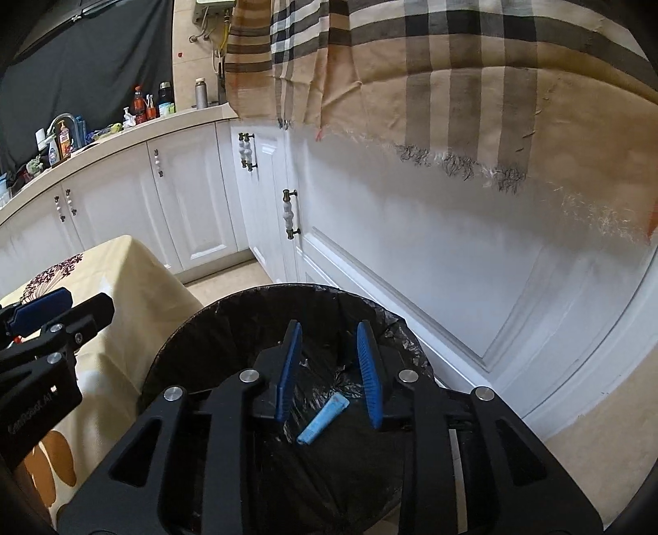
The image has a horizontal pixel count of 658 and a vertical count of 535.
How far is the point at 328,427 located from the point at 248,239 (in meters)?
1.088

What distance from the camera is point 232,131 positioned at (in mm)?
854

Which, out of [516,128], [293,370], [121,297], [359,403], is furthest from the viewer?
[359,403]

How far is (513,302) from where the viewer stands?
199 millimetres

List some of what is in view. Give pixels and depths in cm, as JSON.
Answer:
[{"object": "black-lined trash bin", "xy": [255, 305], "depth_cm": 29.7}, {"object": "blue wrapper", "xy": [323, 418], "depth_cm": 25.7}, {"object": "cream floral cloth", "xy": [123, 280], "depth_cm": 21.2}]

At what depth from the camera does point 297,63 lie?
257 millimetres

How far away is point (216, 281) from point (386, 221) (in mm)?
1084

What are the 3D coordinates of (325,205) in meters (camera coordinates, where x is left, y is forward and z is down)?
(0.008, 0.449, -0.107)

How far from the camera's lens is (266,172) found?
654mm

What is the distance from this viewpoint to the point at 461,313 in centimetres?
26.4

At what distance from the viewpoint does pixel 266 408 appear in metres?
0.066

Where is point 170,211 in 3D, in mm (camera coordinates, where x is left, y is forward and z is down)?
(697, 928, -233)

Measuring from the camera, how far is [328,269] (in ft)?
1.708

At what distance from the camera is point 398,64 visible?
154 mm

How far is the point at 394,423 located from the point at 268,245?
2.843 feet

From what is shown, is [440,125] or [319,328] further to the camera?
[319,328]

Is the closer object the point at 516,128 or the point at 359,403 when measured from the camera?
the point at 516,128

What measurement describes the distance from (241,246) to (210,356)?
103.2 centimetres
